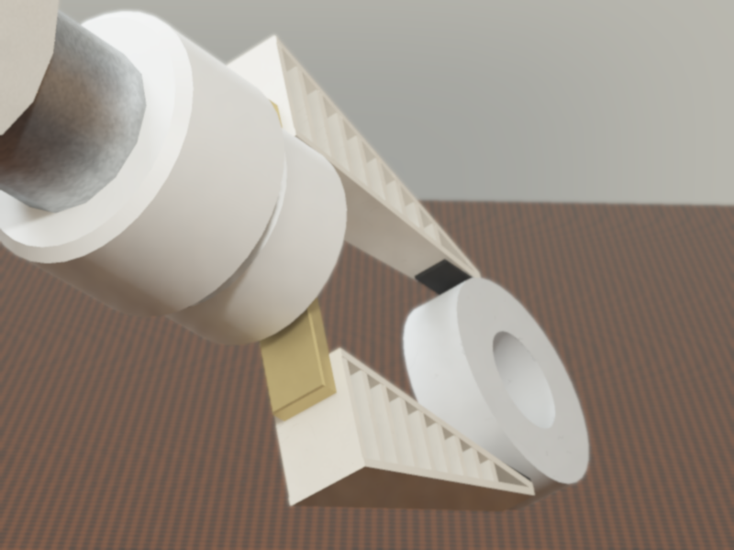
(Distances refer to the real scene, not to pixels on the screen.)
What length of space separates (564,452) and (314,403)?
0.125 metres

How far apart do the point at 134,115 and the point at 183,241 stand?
0.033m

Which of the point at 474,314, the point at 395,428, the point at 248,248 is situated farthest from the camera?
the point at 474,314

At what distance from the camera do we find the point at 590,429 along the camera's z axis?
338.8 cm

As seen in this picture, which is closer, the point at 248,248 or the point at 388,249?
the point at 248,248

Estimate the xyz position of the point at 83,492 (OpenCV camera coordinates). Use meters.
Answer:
(-0.336, 0.259, 3.126)

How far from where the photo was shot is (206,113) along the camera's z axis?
632 mm

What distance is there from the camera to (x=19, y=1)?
0.590 meters

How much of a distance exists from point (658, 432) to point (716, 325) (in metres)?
0.526

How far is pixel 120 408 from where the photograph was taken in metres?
3.446

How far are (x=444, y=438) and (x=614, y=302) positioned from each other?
3.290 metres

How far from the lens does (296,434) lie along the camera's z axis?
2.222 feet

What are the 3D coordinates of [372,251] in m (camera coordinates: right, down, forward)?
(0.001, -0.007, 0.772)

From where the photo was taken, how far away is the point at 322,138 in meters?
0.740

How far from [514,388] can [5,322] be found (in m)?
3.093

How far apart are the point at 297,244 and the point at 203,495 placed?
247.7 cm

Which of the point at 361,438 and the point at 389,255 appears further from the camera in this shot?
the point at 389,255

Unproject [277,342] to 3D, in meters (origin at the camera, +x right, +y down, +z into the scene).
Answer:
(-0.023, 0.018, 0.685)

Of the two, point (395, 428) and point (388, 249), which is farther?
point (388, 249)

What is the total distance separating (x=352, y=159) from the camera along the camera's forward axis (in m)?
0.757

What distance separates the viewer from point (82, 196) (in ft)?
2.068

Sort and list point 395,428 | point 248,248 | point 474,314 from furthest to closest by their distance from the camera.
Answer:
point 474,314 → point 395,428 → point 248,248

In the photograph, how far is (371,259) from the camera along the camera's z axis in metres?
4.220
